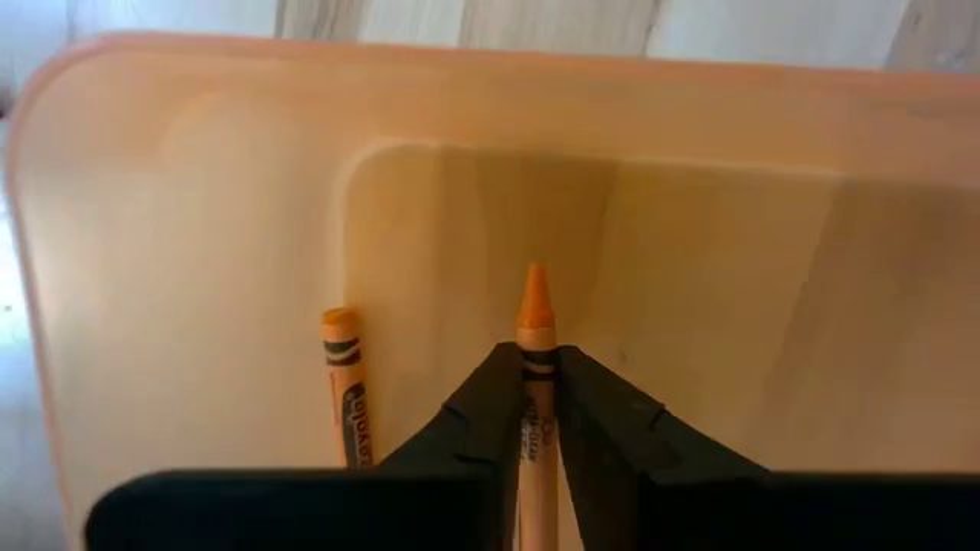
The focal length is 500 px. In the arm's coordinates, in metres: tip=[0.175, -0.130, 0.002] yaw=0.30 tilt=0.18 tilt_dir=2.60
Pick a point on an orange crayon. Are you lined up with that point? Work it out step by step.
Orange crayon: pixel (536, 319)
Where the gripper would land: (542, 343)
Offset right in the image ≈ -0.001 m
Offset up in the image ≈ 0.014 m
Image right, in the arm's axes = (cos(yaw), sin(yaw)) = (cos(0.30), sin(0.30)) = (0.955, 0.296)
Image up, in the arm's axes = (-sin(yaw), cos(yaw)) = (-0.296, 0.955)
Move = offset right × image right + offset up × image up = -0.001 × (0.955, 0.296) + 0.014 × (-0.296, 0.955) = (-0.005, 0.013) m
Goal = tip + move = (0.175, -0.130) + (-0.005, 0.013) = (0.170, -0.117) m
Distance to move = √((-0.005)² + 0.013²) = 0.014 m
Lined up (within 0.02 m)? 0.014 < 0.02, so yes
